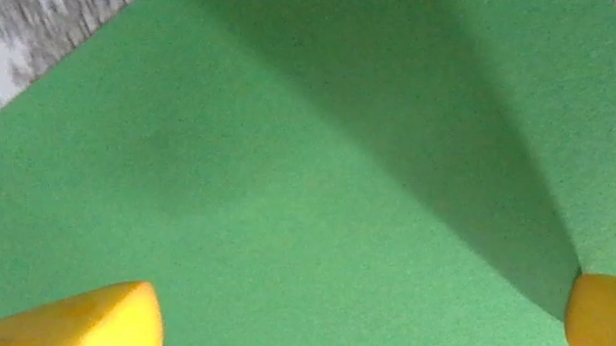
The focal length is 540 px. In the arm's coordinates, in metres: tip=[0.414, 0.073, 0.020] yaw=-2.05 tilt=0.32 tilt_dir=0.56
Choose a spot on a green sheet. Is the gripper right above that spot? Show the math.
Green sheet: at (362, 135)
Going straight down, the gripper lands at: (379, 281)
Error right in the picture ≈ -0.003 m
Error up in the picture ≈ 0.029 m
Picture right, in the arm's axes = (cos(yaw), sin(yaw)) = (cos(-2.05), sin(-2.05)) = (-0.461, -0.887)
Picture up, in the arm's axes = (-sin(yaw), cos(yaw)) = (0.887, -0.461)
Move = error right × picture right + error up × picture up = -0.003 × (-0.461, -0.887) + 0.029 × (0.887, -0.461) = (0.027, -0.011) m
New position = tip + move = (0.414, 0.073) + (0.027, -0.011) = (0.441, 0.062) m
Distance to move = √(0.027² + (-0.011)²) = 0.029 m
Lined up (within 0.02 m)? 0.029 ≥ 0.02, so no
